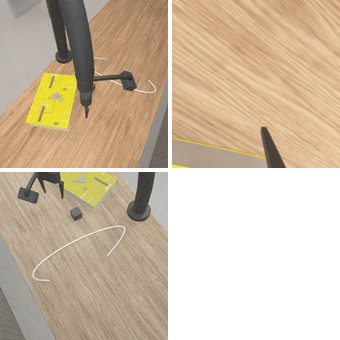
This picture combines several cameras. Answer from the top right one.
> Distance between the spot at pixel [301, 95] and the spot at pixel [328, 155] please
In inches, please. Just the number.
3
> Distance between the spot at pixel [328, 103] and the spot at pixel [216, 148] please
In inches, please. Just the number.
5
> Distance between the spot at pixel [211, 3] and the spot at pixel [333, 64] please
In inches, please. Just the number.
4
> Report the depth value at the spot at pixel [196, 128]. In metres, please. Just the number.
0.23
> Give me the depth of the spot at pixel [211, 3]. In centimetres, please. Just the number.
18
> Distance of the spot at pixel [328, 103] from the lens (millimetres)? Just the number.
238
